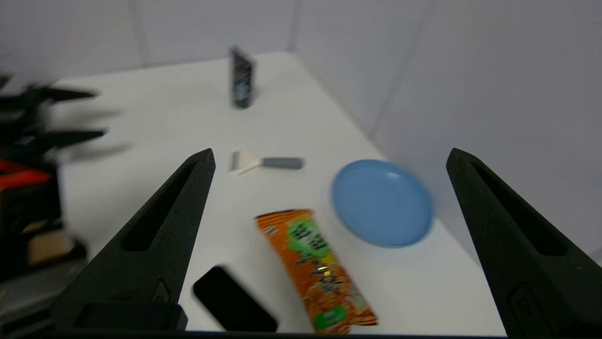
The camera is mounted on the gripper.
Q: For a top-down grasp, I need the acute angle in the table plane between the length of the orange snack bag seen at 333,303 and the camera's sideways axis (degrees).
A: 61
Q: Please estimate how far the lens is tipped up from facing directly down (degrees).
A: 42
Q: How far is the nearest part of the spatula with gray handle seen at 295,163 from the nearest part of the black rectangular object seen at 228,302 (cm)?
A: 18.9
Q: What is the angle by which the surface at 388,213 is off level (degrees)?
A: 2
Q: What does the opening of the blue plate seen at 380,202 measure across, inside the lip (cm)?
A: 18.4
